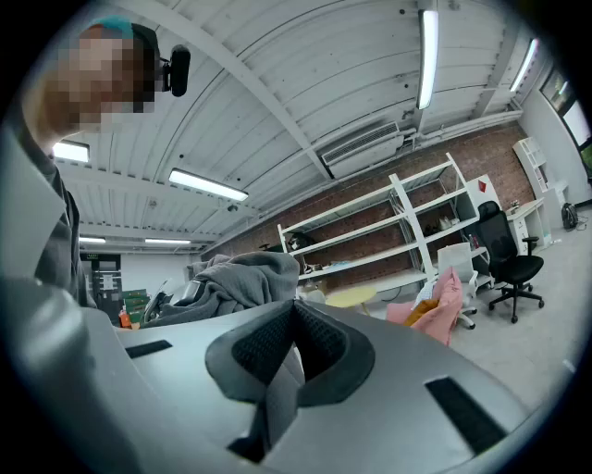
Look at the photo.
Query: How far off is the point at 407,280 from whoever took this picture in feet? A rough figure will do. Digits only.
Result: 5
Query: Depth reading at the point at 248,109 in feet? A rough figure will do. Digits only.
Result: 4
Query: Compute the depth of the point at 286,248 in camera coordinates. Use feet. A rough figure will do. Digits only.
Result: 8
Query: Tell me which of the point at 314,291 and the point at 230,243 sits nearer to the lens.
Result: point at 314,291
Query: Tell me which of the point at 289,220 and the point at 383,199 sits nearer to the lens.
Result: point at 383,199
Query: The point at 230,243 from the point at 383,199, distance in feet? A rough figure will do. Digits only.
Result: 14
